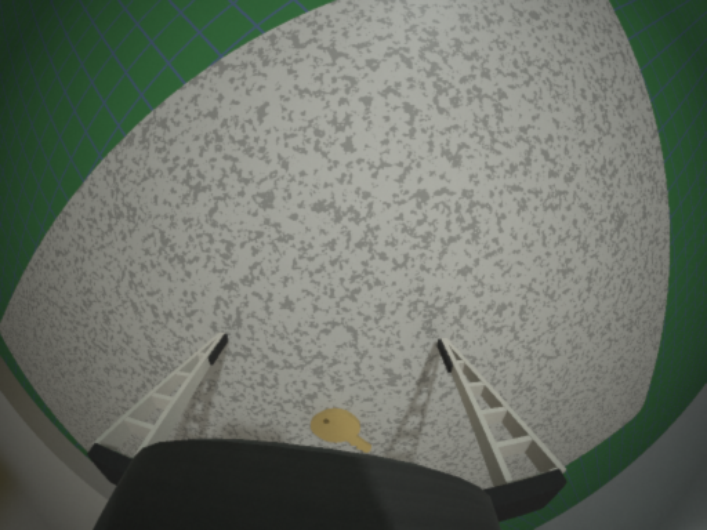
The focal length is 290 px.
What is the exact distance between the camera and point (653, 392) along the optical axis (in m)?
0.170

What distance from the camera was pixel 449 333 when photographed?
0.431 feet

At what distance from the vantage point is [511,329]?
13.2 cm

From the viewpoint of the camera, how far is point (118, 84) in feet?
0.299

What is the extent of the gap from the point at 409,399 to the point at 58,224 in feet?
0.753

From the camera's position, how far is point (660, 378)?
0.164 metres

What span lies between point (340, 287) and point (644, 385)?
299mm

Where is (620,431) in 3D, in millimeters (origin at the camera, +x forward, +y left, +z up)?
(185, -288, -179)

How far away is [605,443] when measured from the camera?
0.188 meters

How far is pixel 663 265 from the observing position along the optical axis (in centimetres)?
12.2

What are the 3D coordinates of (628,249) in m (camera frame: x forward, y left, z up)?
(0.119, -0.162, 0.009)

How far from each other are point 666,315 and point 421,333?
0.223 m

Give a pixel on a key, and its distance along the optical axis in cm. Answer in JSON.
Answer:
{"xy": [339, 428], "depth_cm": 14.7}

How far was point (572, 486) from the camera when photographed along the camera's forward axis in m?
0.217

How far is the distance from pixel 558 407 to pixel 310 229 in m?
0.204
